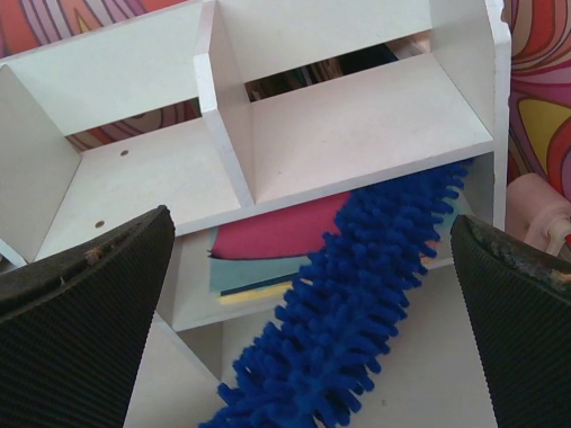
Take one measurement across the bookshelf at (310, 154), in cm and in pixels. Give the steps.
Real size ≈ 38.5 cm
Endpoints: (1, 252), (508, 93)
Size in pixels = √((508 − 1)² + (252 − 93)²) = 531 px
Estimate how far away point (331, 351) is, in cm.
27.5
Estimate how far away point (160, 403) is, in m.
0.501
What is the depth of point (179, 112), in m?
0.721
